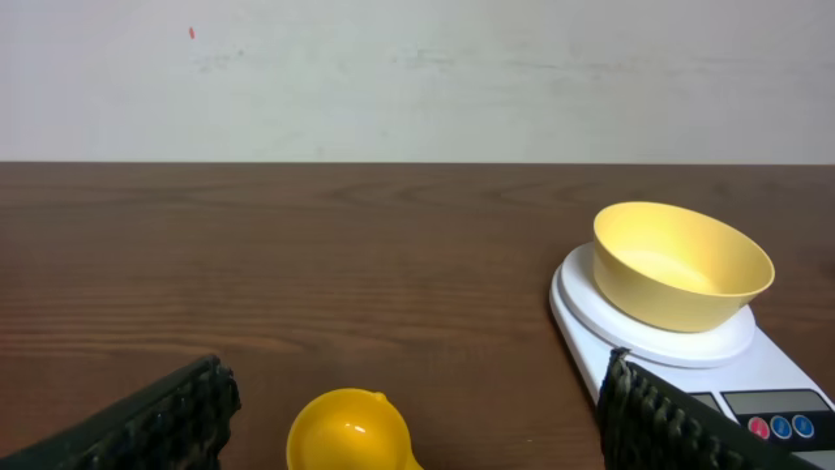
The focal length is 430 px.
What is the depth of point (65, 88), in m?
0.522
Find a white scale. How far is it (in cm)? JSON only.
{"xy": [726, 364], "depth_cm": 28.5}
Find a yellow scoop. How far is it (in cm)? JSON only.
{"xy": [349, 431], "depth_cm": 24.2}
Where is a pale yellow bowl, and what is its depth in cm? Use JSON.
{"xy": [683, 269], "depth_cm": 34.1}
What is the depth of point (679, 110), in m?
0.610
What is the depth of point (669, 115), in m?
0.612
